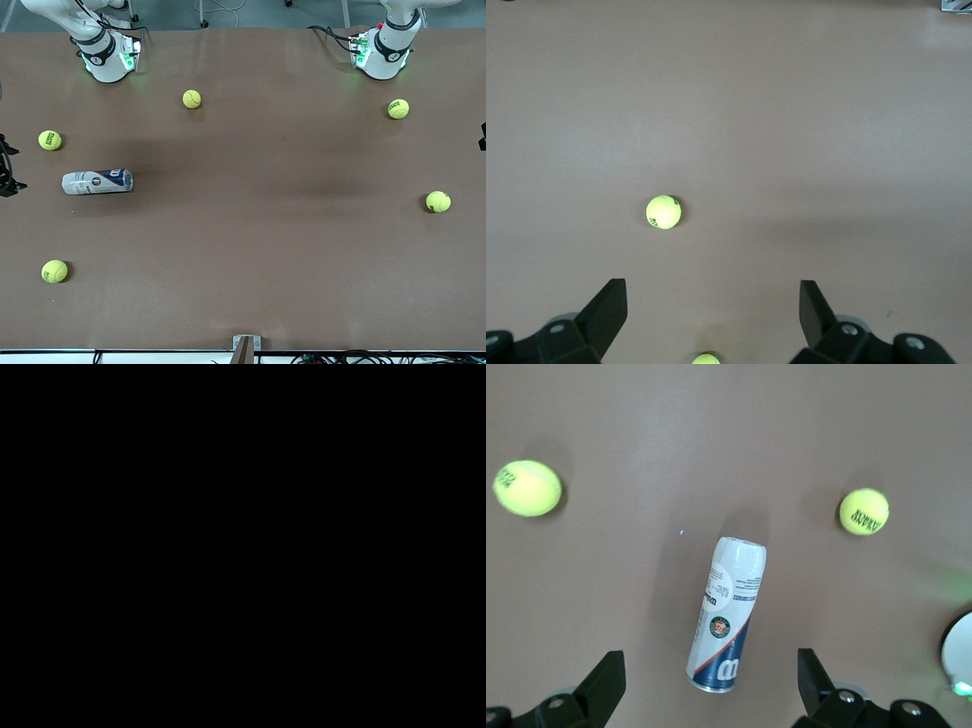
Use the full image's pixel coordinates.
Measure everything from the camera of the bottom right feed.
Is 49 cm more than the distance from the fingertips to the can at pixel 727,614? yes
